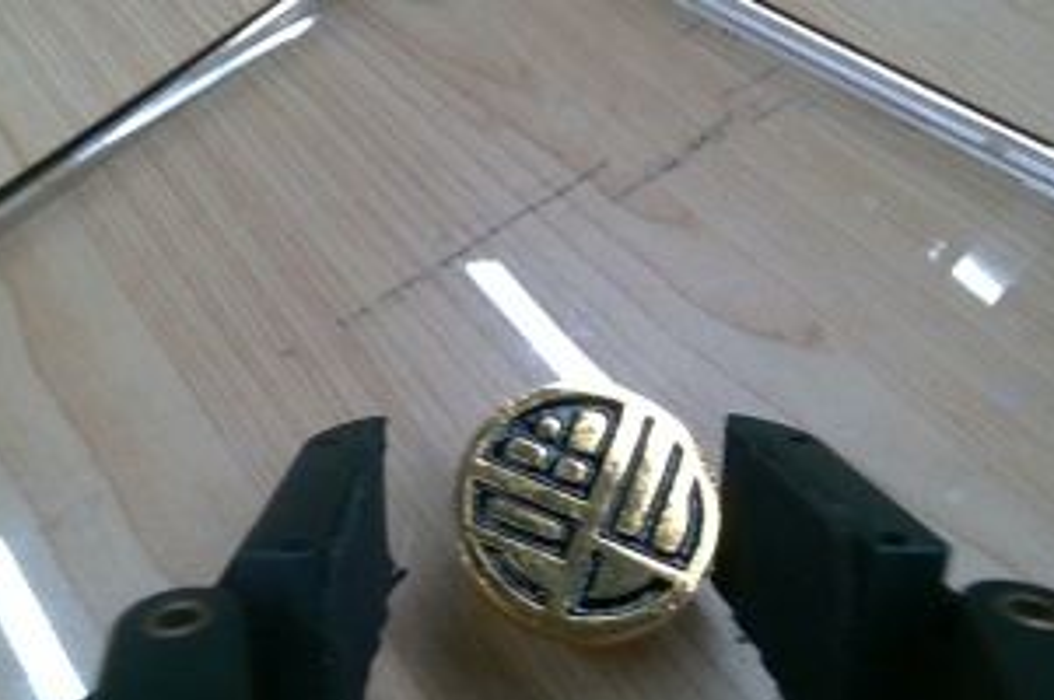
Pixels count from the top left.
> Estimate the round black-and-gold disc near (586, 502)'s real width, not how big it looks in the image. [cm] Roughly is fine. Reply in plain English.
To fit around the round black-and-gold disc near (586, 502), the fingers should spread 3 cm.
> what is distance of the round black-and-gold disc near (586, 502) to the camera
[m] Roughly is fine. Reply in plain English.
From where the picture was taken, the round black-and-gold disc near (586, 502) is about 0.09 m away.
